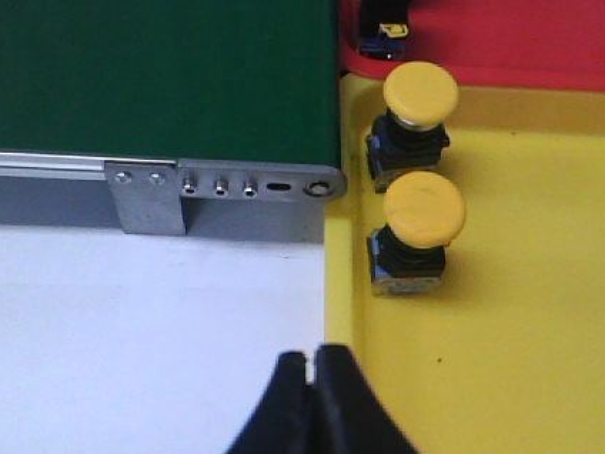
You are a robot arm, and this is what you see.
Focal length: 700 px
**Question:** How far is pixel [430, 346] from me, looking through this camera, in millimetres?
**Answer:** 363 millimetres.

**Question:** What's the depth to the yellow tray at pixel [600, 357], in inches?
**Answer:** 14.3 inches.

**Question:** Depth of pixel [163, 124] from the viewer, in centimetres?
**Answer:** 33.6 centimetres.

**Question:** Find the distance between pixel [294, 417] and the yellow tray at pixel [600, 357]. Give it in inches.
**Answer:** 12.5 inches.

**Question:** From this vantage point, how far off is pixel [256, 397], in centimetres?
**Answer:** 34.7 centimetres.

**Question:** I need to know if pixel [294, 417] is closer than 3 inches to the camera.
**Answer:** No.

